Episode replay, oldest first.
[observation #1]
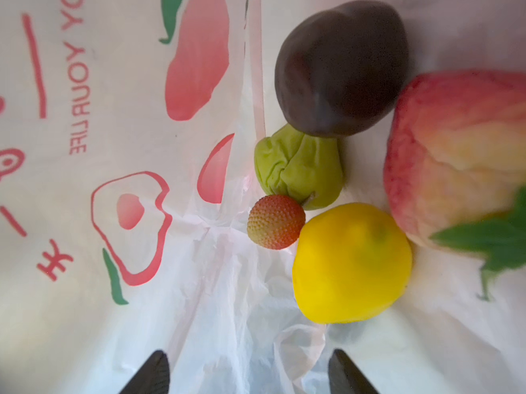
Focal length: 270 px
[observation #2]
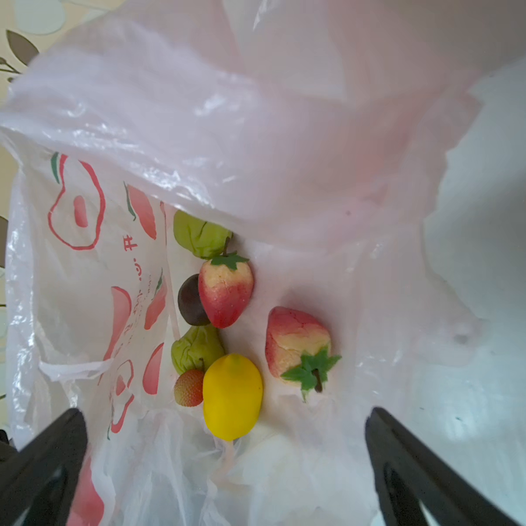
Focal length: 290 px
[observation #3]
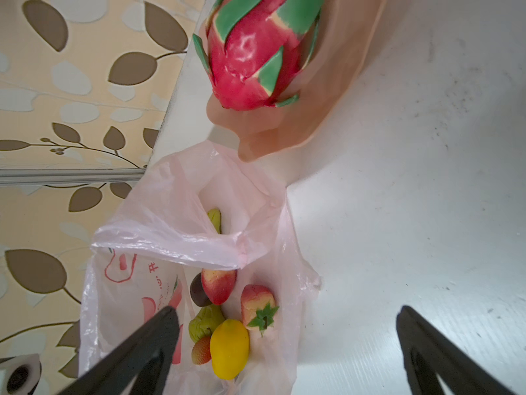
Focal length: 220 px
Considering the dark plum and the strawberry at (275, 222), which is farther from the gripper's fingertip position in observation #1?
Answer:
The dark plum
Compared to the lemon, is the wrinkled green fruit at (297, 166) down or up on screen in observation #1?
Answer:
Up
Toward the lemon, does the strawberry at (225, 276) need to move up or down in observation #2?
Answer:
Down
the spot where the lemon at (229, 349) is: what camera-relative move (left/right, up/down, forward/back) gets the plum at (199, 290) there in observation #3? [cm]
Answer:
Right 6.2 centimeters, down 7.8 centimeters, back 3.0 centimeters
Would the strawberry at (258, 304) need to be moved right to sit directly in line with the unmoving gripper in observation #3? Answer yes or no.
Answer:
Yes
